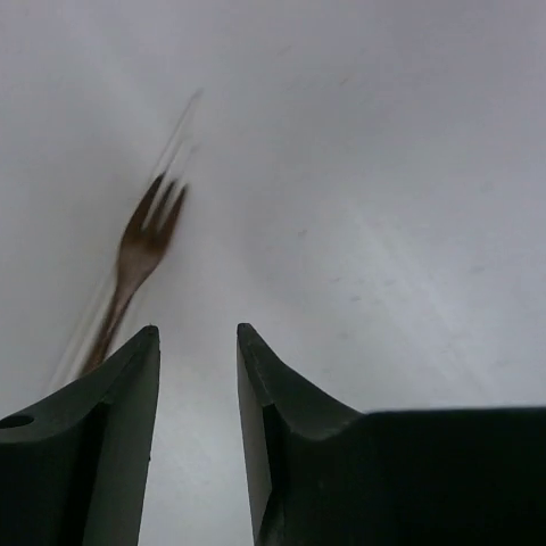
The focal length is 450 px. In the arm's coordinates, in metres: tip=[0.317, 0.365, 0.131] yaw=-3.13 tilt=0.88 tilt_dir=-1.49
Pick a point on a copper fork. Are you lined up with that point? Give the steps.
Copper fork: pixel (149, 230)
Going straight down, the gripper lands at: (219, 311)
Gap right in the picture ≈ -0.036 m
Gap up in the picture ≈ 0.043 m
Picture right, in the arm's axes = (cos(yaw), sin(yaw)) = (cos(-3.13), sin(-3.13)) = (-1.000, -0.012)
Picture up, in the arm's axes = (-sin(yaw), cos(yaw)) = (0.012, -1.000)
Move = gap right · picture right + gap up · picture up = -0.036 · (-1.000, -0.012) + 0.043 · (0.012, -1.000) = (0.037, -0.043) m
New position = tip + move = (0.317, 0.365) + (0.037, -0.043) = (0.354, 0.322) m
Distance to move = √(0.037² + (-0.043)²) = 0.057 m
Lined up (within 0.02 m)? 0.057 ≥ 0.02, so no
